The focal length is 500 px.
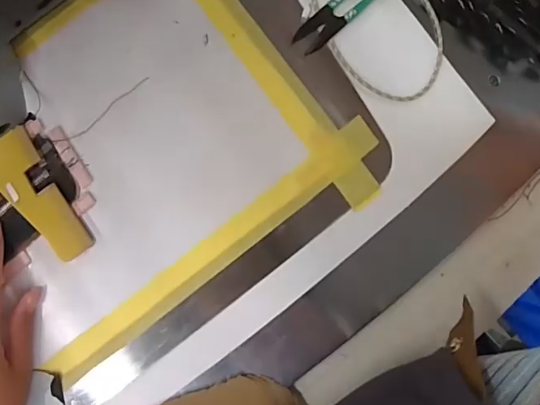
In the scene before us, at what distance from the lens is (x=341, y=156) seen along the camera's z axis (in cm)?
33.4

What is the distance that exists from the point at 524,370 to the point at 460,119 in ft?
0.630

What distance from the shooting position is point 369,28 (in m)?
0.341

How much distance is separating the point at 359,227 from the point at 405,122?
0.265ft

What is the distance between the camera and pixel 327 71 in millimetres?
338

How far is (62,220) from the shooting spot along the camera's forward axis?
31.8 centimetres

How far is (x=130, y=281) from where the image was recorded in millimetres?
319

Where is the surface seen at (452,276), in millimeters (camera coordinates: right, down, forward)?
(131, 56, 346)

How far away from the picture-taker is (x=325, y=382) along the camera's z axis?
332 mm

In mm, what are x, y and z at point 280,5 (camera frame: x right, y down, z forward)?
(5, -139, 337)

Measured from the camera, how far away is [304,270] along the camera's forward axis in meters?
0.328

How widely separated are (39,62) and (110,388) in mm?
229

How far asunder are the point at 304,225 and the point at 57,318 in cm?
18.3

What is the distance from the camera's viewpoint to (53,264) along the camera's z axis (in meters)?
0.317

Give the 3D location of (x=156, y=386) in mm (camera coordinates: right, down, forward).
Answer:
(-79, 124, 316)

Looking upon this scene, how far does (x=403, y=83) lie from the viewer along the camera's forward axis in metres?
0.339
